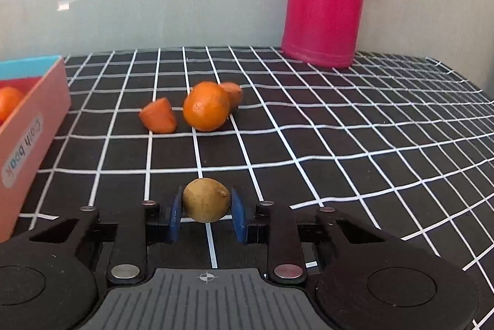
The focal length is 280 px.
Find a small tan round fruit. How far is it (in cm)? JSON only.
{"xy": [206, 198], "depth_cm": 12.4}
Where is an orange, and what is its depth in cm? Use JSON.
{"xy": [206, 108], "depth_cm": 22.0}
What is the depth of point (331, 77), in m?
0.360
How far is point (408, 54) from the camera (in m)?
0.527
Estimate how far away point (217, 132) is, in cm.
24.1
